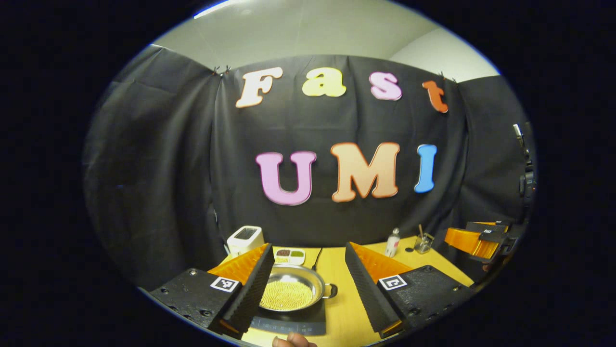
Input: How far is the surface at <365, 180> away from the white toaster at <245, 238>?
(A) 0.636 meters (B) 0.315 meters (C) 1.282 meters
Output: (A)
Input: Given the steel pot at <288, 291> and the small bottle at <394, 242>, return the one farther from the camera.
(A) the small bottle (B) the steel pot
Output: (A)
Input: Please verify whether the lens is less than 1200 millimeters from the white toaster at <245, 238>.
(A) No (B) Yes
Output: (B)
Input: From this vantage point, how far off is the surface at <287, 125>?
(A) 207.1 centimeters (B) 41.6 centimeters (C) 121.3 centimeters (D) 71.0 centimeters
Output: (D)
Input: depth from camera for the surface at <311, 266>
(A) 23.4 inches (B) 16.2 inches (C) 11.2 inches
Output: (A)
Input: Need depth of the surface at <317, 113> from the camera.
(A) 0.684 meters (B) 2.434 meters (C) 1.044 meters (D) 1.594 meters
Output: (A)
